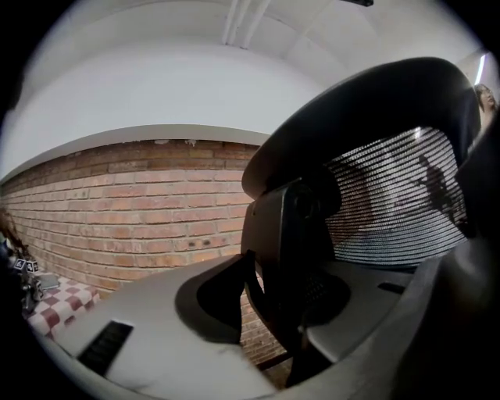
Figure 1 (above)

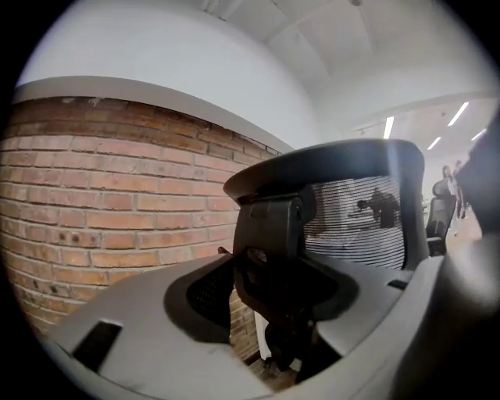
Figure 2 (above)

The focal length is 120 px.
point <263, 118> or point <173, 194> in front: point <173, 194>
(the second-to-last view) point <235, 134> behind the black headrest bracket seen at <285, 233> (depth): 41 cm
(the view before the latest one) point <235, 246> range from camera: 48 cm
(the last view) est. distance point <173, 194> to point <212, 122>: 32 cm
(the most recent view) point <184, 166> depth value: 38 cm
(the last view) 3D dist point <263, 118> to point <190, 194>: 47 cm
